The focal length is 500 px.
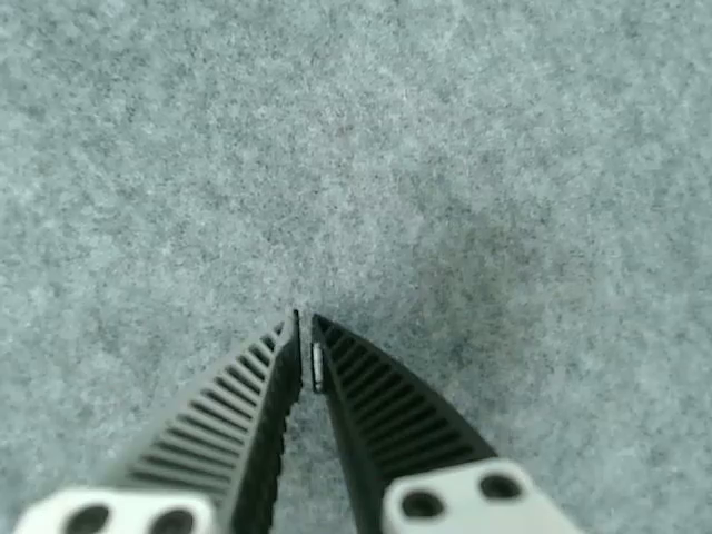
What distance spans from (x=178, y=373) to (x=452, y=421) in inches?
3.18

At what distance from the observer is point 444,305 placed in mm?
152

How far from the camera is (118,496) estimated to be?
2.77 inches

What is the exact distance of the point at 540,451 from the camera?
155mm

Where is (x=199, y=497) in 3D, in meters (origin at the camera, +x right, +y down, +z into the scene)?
(-0.022, 0.032, 0.071)

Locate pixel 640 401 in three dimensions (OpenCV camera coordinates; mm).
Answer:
(93, 41, 163)

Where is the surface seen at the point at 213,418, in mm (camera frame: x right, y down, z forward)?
(-26, 26, 92)

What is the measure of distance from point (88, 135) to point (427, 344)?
0.111 m

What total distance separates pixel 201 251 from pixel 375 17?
0.086 metres

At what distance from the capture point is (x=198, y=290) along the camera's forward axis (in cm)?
13.9

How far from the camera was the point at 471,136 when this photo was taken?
15.5 cm

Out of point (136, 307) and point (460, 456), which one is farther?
point (136, 307)

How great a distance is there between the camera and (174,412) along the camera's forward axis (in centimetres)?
9.3

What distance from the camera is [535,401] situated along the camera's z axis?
0.157 m

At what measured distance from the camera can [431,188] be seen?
15.2cm

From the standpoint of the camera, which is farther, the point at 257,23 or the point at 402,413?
the point at 257,23

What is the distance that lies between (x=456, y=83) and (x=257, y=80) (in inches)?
2.37

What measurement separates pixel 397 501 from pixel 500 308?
9.6 centimetres

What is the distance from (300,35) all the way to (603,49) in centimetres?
9.9

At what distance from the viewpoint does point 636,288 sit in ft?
0.538
